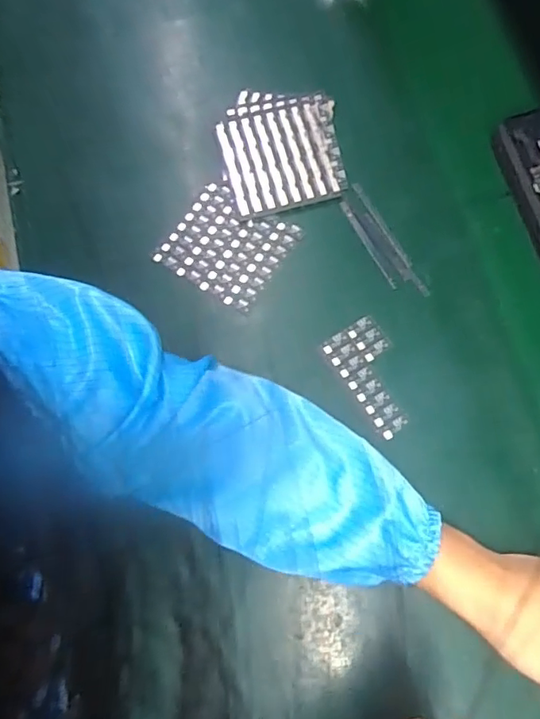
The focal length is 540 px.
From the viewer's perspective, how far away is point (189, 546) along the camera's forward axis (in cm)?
39.6

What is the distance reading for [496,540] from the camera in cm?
39.0

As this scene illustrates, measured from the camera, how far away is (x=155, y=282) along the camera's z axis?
472 millimetres

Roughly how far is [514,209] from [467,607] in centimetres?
34.1

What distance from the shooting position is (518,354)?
0.447 metres

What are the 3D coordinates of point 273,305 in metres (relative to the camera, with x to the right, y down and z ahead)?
(0.003, -0.046, 0.464)

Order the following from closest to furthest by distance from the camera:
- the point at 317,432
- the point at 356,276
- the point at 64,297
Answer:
the point at 64,297, the point at 317,432, the point at 356,276

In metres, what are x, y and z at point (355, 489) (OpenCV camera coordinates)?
(0.056, 0.086, 0.356)

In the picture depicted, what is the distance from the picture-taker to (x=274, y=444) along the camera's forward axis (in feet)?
1.156

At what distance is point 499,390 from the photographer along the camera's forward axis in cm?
43.7

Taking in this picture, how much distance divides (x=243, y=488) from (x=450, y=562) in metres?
0.153

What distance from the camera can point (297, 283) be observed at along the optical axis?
0.470 meters

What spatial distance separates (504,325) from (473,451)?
113mm

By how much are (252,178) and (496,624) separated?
0.404m

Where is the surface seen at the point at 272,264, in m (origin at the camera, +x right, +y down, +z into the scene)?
(0.002, -0.084, 0.476)

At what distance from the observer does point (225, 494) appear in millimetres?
358

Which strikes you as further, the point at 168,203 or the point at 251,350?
the point at 168,203

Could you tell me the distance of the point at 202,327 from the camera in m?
0.452

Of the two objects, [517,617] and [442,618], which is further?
[442,618]

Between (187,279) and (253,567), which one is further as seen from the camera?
(187,279)

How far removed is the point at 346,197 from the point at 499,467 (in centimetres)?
26.5

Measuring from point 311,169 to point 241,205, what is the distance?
0.240ft

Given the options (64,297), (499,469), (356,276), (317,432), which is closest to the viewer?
(64,297)
